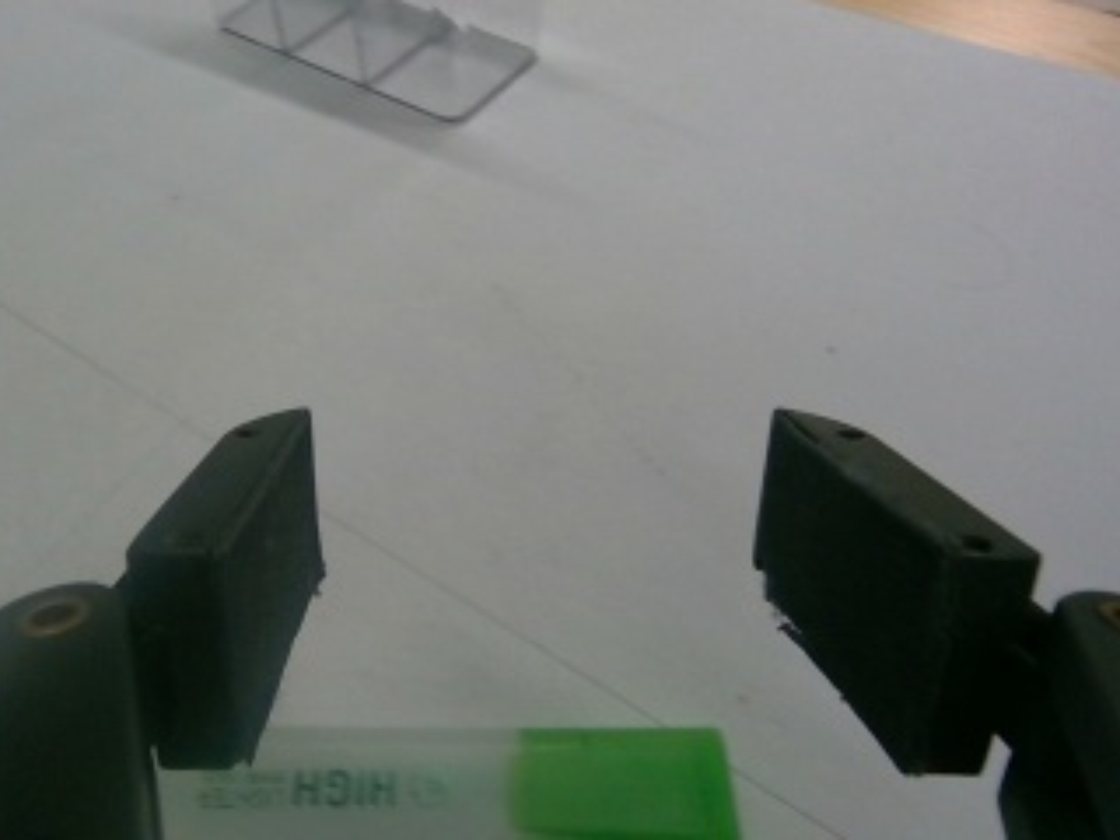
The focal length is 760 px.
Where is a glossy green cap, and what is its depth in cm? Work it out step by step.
Pixel: (610, 782)
Edges: (512, 784), (729, 784)
Apparent span = 729 - 512 = 217 px
Real span ≈ 4.0 cm
Depth = focal length * real span / apparent span = 760 * 4.0 / 217 = 14.0 cm
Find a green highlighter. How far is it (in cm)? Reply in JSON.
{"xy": [334, 782], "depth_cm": 13.9}
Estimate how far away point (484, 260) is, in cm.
23.6
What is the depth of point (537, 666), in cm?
16.6
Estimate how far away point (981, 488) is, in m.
0.19
